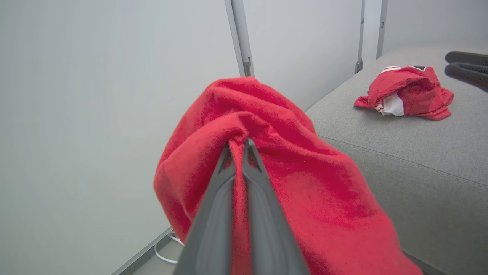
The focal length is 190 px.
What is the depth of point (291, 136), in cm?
10.5
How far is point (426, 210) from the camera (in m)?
0.322
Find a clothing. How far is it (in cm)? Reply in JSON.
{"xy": [407, 93], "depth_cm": 38.5}
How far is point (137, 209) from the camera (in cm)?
55.0
